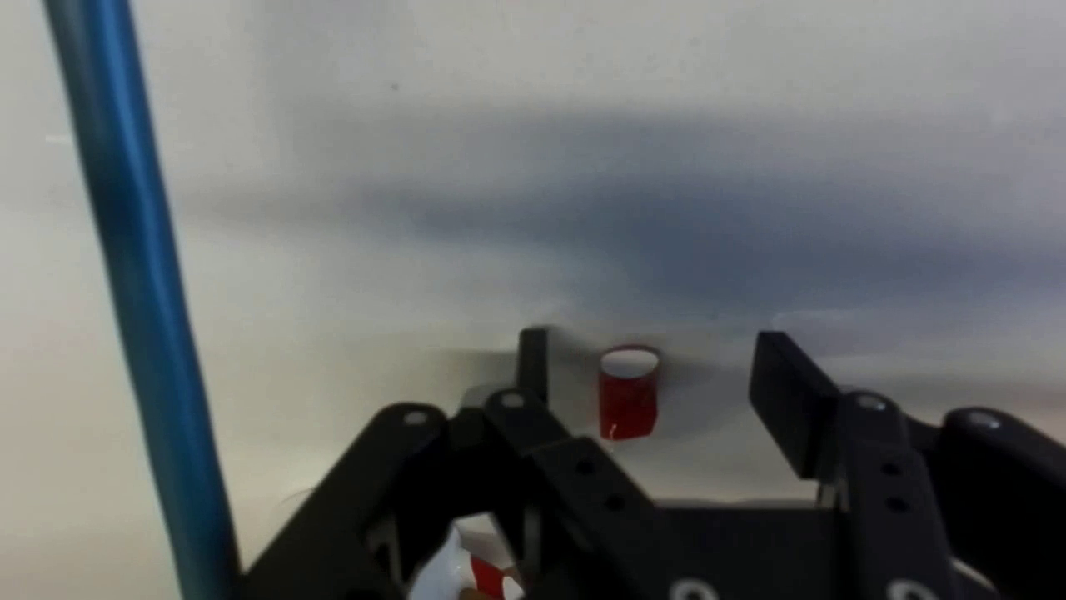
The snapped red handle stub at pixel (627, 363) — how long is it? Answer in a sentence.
That's around 3 centimeters.
